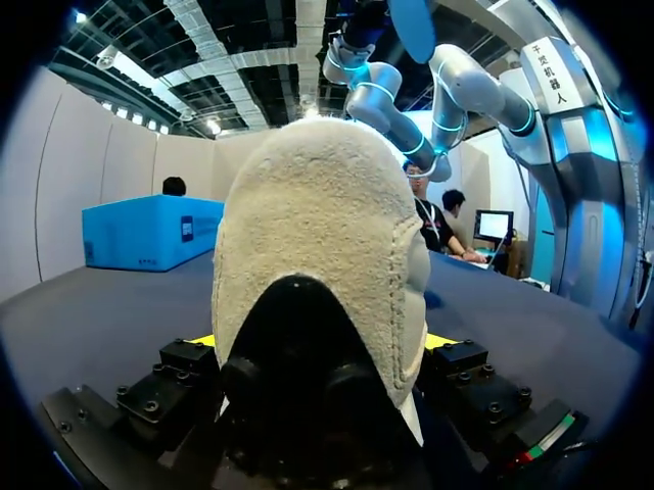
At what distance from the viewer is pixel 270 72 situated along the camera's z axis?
148.73 inches

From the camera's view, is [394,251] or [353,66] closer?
[394,251]

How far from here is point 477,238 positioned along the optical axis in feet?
7.044

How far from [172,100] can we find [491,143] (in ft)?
24.152

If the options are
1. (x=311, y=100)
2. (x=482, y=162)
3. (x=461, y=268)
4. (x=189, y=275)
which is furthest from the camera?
(x=311, y=100)

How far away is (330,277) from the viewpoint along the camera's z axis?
0.054 meters

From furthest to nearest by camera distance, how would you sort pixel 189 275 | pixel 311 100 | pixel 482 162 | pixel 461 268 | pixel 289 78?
pixel 311 100 > pixel 289 78 > pixel 482 162 > pixel 461 268 > pixel 189 275

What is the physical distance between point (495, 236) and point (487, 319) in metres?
2.454

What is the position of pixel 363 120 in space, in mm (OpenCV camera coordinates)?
(93, -314, 453)

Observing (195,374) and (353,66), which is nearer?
(195,374)

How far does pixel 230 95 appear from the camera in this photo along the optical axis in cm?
406.5

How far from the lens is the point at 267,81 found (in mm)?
4083

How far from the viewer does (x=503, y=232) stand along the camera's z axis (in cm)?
175.0

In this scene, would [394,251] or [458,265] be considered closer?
[394,251]

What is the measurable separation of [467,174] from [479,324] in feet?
9.015

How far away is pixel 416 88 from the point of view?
3.912 meters

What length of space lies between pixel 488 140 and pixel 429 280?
3.442 meters

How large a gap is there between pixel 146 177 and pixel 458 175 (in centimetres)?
353.8

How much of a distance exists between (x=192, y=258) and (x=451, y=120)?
74.3 centimetres

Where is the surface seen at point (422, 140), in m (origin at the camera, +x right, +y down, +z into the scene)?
(0.278, -0.313, 0.514)

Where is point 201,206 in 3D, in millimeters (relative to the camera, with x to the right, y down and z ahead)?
(-313, -110, 478)

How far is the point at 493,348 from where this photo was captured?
0.121 m

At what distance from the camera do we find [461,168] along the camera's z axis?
83.05 inches
